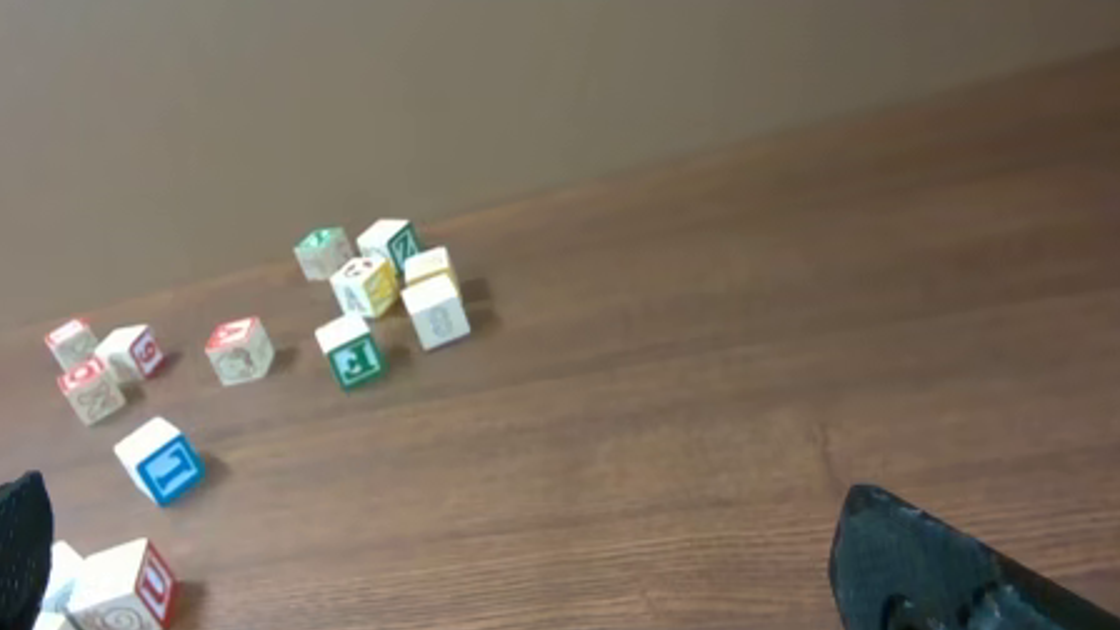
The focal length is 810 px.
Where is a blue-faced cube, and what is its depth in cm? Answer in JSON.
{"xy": [158, 456], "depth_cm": 42.8}
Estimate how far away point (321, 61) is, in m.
0.598
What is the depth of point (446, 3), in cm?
56.9
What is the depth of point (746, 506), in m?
0.311
